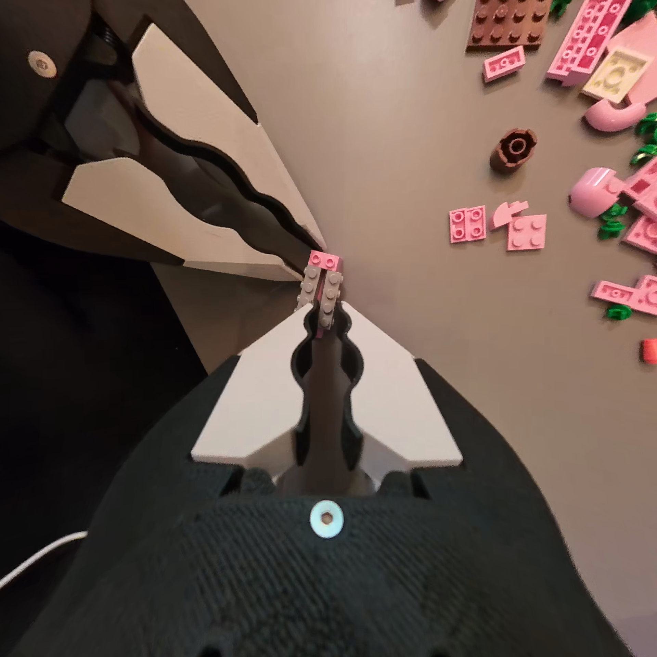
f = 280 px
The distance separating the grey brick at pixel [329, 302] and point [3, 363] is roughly 0.168 meters.
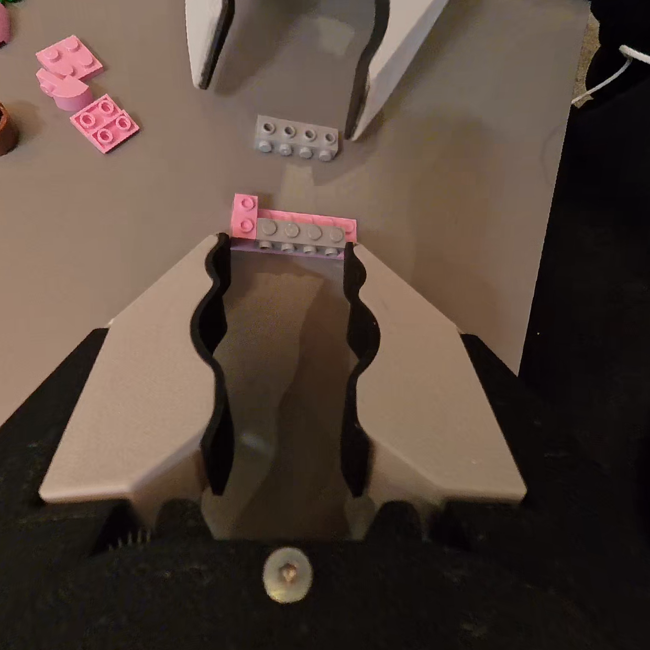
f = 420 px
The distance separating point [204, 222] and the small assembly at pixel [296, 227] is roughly 0.034 meters.
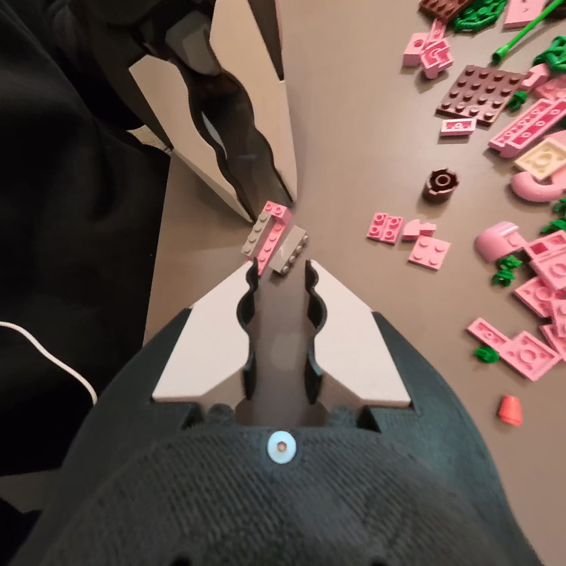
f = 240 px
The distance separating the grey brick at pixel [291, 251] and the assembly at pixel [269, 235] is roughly 0.021 meters.
